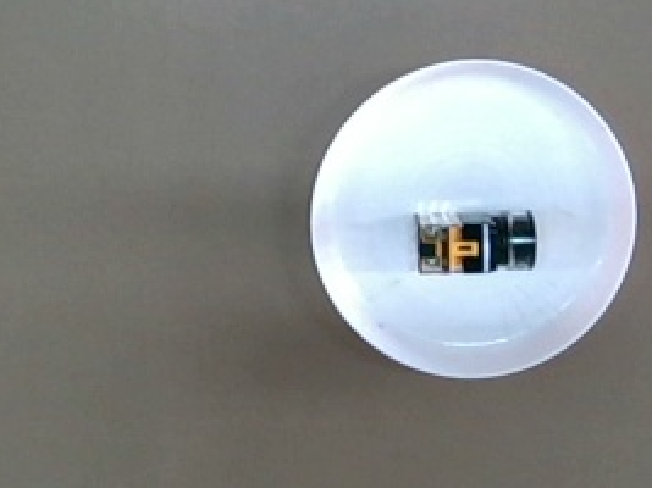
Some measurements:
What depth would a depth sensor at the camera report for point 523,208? The camera is 0.544 m from point 523,208.
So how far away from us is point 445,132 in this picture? The depth is 0.535 m.
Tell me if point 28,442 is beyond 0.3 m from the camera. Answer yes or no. Yes
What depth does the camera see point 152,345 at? Depth: 0.576 m.
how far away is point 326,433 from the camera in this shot I'd say 0.584 m.
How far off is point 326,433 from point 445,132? Somewhere around 0.197 m.
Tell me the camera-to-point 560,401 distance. Its depth is about 0.574 m.
